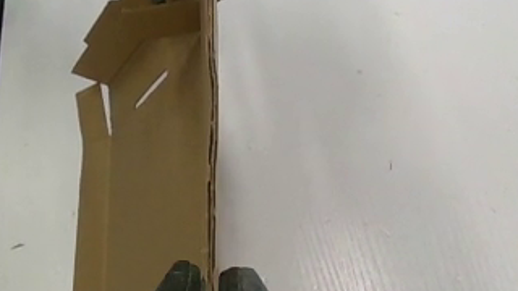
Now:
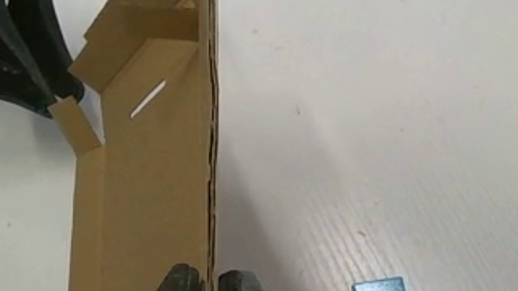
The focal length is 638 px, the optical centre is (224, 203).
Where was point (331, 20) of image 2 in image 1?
[437, 79]
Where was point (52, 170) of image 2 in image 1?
hidden
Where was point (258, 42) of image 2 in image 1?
[359, 85]
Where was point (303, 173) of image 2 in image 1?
[387, 232]
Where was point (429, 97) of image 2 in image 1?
out of view
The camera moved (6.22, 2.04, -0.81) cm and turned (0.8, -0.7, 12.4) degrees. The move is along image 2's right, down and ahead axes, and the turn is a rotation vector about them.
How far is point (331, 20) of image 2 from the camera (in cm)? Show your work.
Same point in image 1: (437, 79)
Lens distortion: small
Corrected for the turn = (437, 79) rotated by (-0.8, 0.7, -12.4) degrees = (414, 44)
Shift in x = 414 - 331 = 83 px
Pixels from centre = 414 - 224 = 190 px
Depth = (focal length * move right - pixels from centre * move ahead) / shift = (638 * 6.22 - 190 * (-0.81)) / 83 = (3968.36 - (-153.9)) / 83 = 4122.26 / 83 = 49.7 cm
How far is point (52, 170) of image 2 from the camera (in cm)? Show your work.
Same point in image 1: hidden, so can't triangulate
Estimated depth ~ 49.0 cm
